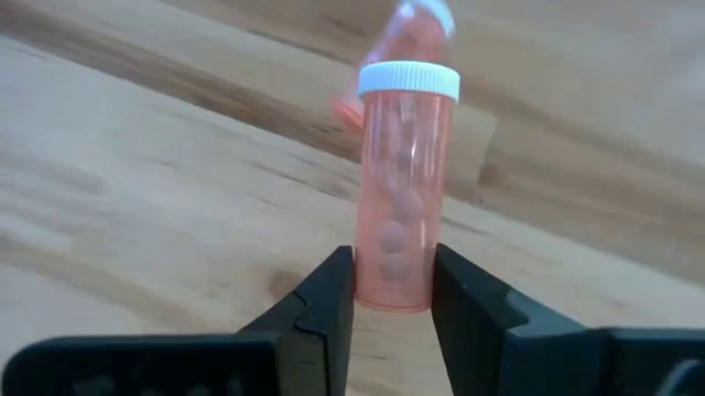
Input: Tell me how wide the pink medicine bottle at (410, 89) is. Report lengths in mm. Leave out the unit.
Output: 23
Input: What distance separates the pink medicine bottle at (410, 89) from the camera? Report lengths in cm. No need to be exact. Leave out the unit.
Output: 9
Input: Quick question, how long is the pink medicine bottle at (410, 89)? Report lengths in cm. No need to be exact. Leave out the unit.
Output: 7
